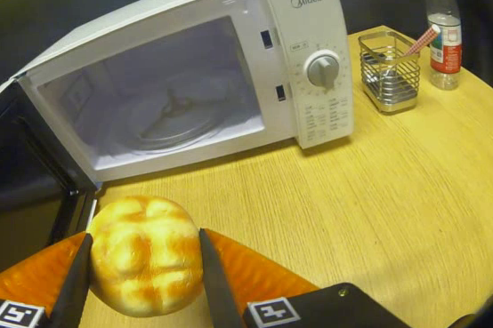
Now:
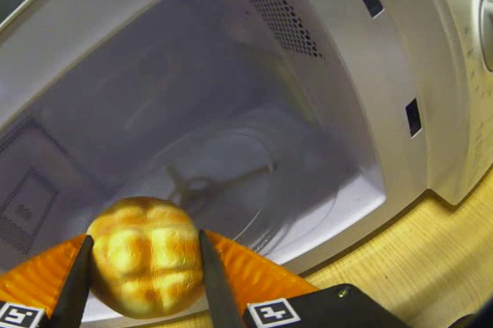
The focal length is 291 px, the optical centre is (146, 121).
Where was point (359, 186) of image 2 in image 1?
[257, 119]
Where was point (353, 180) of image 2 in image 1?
[256, 116]
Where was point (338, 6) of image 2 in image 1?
[253, 43]
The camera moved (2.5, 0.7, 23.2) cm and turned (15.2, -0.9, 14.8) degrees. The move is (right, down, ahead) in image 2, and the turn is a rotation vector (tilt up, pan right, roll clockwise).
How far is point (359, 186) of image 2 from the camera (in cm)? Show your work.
In image 1: (257, 119)
Lens distortion: too large to triangulate
Estimated depth ≈ 15.8 cm
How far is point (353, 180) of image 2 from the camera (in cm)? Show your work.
In image 1: (256, 116)
Lens distortion: too large to triangulate
Estimated depth ≈ 16.4 cm
